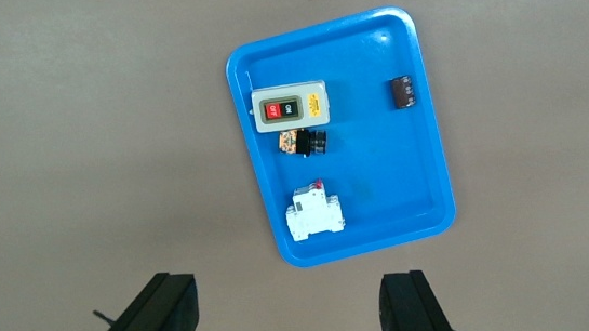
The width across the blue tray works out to 26.4 centimeters.
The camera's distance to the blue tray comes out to 62.2 centimeters.
